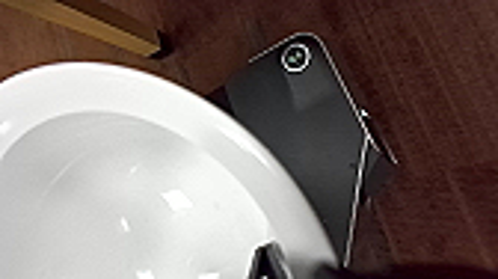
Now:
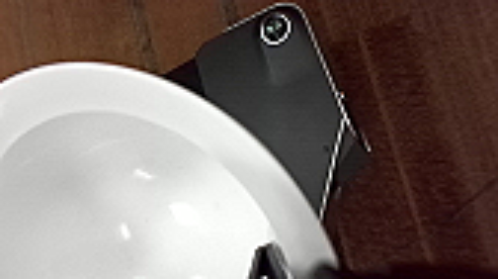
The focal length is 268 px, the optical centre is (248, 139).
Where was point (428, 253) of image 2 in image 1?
out of view
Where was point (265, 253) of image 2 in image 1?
on the gripper
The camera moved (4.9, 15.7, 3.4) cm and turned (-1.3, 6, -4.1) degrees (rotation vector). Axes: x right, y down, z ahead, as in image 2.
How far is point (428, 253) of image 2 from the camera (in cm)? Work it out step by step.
Same point in image 1: out of view, so can't triangulate
Depth by eye ≈ 63.2 cm
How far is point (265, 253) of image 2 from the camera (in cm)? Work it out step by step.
Same point in image 1: it moves with the camera, so can't triangulate
Depth by eye ≈ 11.3 cm
